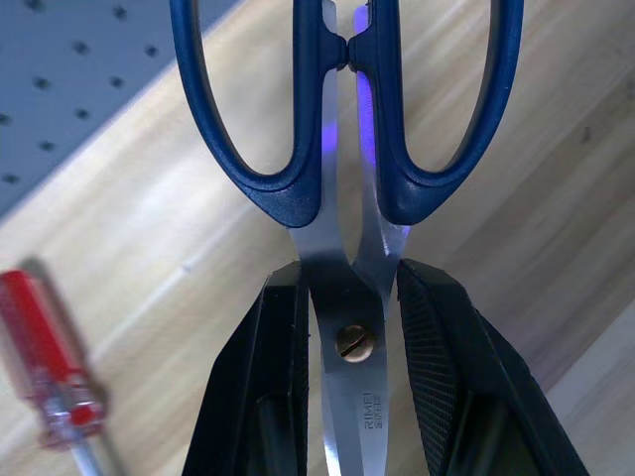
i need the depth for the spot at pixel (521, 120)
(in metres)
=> About 0.161 metres.
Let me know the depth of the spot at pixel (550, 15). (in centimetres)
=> About 17.1 centimetres.
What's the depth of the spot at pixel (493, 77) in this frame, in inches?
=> About 3.3 inches.
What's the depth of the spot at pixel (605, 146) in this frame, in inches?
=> About 6.0 inches.
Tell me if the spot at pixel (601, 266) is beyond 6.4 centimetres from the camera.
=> Yep.
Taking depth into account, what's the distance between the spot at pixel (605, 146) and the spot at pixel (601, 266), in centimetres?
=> About 4.9 centimetres.
